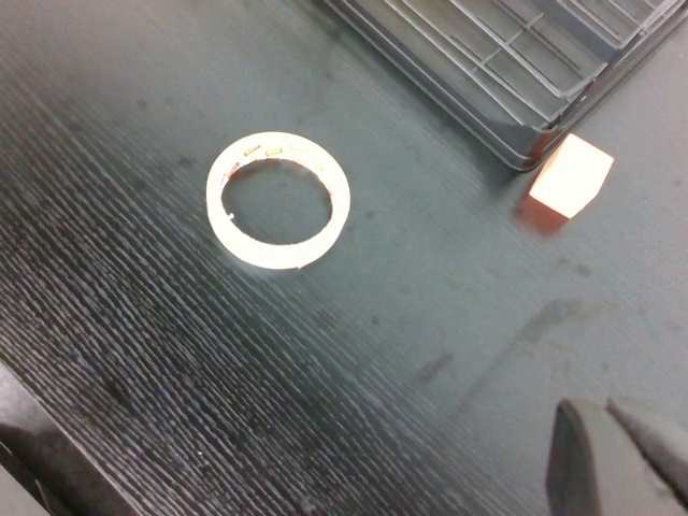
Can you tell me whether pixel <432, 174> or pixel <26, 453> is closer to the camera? pixel <432, 174>
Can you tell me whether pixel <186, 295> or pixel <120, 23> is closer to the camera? pixel <186, 295>
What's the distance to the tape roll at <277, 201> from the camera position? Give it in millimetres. ~446 millimeters
